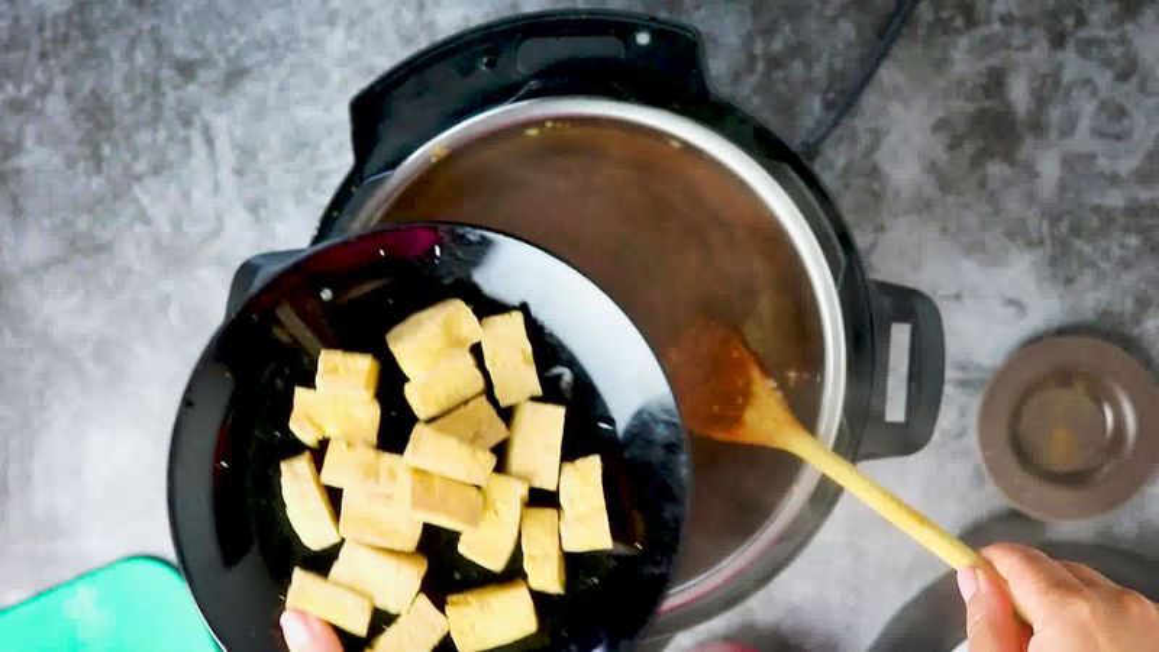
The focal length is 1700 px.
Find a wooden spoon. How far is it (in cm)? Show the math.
Position in the image: (771, 423)
Edge pixels: (672, 348), (982, 565)
Apparent size = sqrt((982 - 672)^2 + (565 - 348)^2) = 378 px
True size ≈ 17.7 cm
Distance = focal length * true size / apparent size = 1700 * 17.7 / 378 = 79.6 cm
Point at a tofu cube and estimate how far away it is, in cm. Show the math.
Position in the image: (380, 574)
Edge pixels: (335, 561), (417, 586)
Apparent size = sqrt((417 - 335)^2 + (586 - 561)^2) = 86 px
True size ≈ 3.8 cm
Distance = focal length * true size / apparent size = 1700 * 3.8 / 86 = 75.1 cm
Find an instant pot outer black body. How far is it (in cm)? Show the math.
Position in the image: (687, 93)
Edge pixels: (444, 41), (930, 418)
Apparent size = sqrt((930 - 444)^2 + (418 - 41)^2) = 615 px
True size ≈ 28.4 cm
Distance = focal length * true size / apparent size = 1700 * 28.4 / 615 = 78.5 cm
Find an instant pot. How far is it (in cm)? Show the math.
Position in the image: (655, 244)
Edge pixels: (446, 41), (910, 452)
Apparent size = sqrt((910 - 446)^2 + (452 - 41)^2) = 620 px
True size ≈ 29.0 cm
Distance = focal length * true size / apparent size = 1700 * 29.0 / 620 = 79.5 cm
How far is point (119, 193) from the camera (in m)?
0.940
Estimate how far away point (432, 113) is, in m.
0.785
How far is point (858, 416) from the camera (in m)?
0.806
